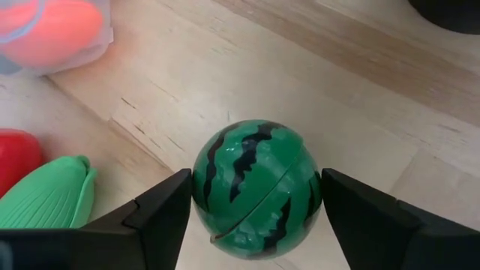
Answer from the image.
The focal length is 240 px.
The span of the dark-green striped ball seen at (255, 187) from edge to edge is 0.05 metres.
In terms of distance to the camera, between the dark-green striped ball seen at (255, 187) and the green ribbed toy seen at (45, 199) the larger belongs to the green ribbed toy.
